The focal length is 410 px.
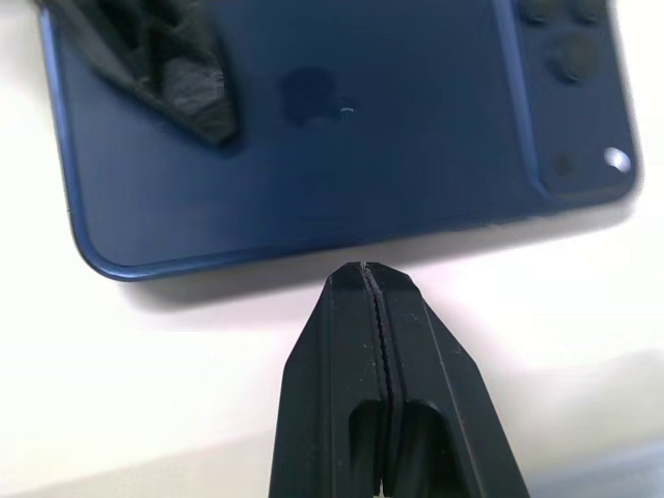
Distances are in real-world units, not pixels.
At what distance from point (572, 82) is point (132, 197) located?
0.128 m

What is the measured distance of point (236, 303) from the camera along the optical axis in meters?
0.111

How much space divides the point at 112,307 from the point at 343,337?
7.4 cm

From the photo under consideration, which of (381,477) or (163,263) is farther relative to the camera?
(163,263)

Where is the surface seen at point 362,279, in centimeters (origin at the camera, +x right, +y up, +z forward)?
(0.7, -0.6, 8.1)

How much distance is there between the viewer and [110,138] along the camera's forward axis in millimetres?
93

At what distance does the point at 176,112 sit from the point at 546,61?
105 millimetres

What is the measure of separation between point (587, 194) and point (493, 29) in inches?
2.16

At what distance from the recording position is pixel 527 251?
12.9 centimetres

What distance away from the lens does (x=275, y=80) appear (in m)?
0.103

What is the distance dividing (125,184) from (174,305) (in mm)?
34

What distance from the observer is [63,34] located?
0.324 ft

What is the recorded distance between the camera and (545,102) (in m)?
0.118

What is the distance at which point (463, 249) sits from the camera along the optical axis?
12.6 centimetres

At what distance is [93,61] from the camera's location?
0.330 feet

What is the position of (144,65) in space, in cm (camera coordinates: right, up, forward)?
(-4.5, 4.5, 10.0)

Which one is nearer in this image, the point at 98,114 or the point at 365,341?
the point at 365,341

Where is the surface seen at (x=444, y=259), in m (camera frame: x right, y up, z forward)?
(0.036, -0.003, 0.124)

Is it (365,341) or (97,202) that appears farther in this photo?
(97,202)

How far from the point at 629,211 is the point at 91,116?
160 millimetres

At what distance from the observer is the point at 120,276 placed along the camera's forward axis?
3.75 inches
